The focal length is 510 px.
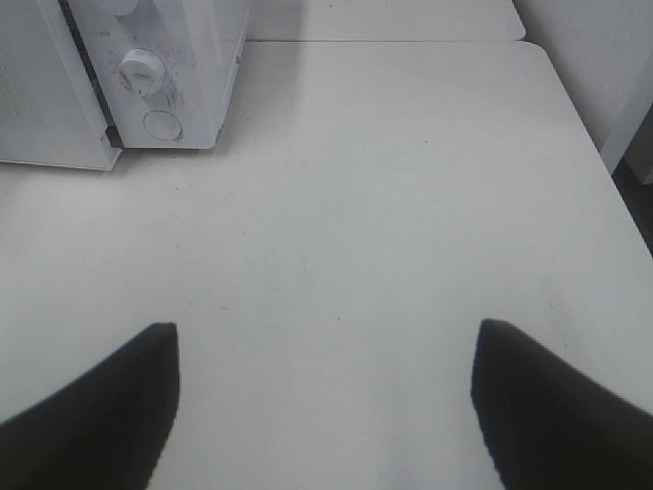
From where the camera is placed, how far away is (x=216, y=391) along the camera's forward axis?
0.355 m

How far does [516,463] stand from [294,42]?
25.67 inches

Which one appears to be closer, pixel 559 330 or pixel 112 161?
pixel 559 330

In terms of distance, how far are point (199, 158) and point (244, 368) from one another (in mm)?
246

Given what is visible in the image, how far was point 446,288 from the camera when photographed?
410 millimetres

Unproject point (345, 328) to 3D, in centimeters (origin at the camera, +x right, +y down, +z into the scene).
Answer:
(1.5, 7.9, 38.6)

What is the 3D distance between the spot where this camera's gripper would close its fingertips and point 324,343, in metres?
0.264

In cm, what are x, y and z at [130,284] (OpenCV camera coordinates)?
(-16.0, 4.9, 41.9)

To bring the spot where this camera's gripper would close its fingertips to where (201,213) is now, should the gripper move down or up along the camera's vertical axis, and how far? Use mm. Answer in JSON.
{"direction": "up", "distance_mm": 41}

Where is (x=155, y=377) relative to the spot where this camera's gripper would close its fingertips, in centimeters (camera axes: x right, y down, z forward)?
(-3.4, -0.1, -1.8)

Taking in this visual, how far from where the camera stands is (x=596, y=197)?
1.575ft

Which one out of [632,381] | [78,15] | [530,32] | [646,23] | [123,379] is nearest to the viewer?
[123,379]

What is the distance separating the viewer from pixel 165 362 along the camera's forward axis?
0.109 m

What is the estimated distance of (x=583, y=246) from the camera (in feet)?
1.441

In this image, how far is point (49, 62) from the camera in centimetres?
44.0

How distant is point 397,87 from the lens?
1.997ft

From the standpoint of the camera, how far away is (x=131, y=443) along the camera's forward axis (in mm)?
93

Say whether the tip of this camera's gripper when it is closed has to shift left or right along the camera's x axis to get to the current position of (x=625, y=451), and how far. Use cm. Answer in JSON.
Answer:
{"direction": "right", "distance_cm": 3.9}

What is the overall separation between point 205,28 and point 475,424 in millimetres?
399

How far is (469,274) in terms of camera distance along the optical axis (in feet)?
1.375

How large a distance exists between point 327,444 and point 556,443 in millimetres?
268

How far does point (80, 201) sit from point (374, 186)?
28.0 cm

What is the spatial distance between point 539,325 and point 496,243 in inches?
3.24

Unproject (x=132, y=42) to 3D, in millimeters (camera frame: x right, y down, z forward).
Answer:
(-163, -153, 430)

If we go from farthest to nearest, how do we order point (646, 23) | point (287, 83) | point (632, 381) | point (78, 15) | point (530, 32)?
1. point (530, 32)
2. point (287, 83)
3. point (646, 23)
4. point (78, 15)
5. point (632, 381)

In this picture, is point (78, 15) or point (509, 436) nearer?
point (509, 436)
